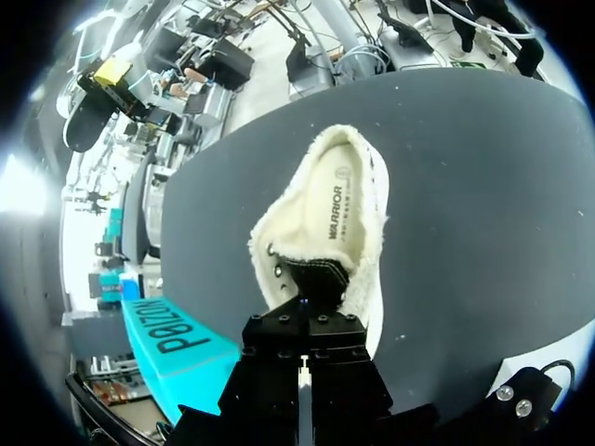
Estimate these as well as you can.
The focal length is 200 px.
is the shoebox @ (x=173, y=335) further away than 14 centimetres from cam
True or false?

true

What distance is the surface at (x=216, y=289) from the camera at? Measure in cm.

about 32.2 centimetres

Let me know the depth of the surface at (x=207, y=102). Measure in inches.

about 55.6 inches

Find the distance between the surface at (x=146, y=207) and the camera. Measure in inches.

about 34.9 inches

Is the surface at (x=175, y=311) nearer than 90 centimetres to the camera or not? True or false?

true

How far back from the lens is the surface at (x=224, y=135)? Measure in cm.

about 161.8 centimetres

